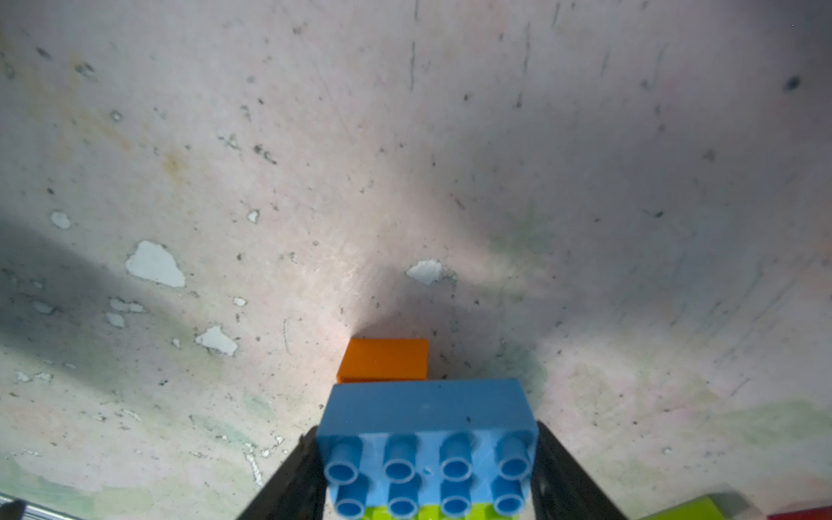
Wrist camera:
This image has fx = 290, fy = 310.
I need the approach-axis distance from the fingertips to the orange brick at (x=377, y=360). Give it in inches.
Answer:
0.8 in.
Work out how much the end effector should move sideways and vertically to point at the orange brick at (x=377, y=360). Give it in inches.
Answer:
About 0.7 in left and 0.4 in up.
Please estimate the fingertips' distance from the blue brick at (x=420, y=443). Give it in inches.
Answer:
roughly 0.7 in
